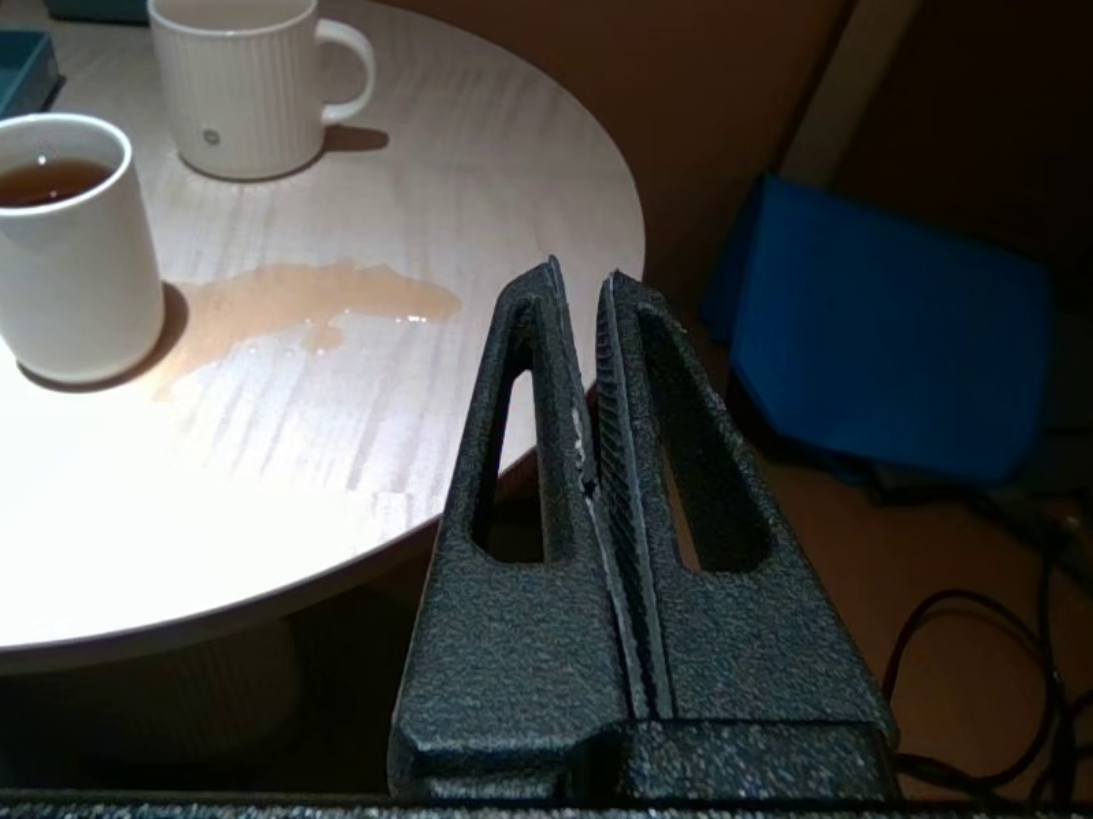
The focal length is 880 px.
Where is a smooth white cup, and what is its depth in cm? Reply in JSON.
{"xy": [49, 245], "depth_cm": 33.5}
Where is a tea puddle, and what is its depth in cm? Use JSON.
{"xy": [301, 301], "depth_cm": 44.9}
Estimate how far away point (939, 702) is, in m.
0.627
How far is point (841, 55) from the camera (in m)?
0.788
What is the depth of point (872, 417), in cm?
75.7
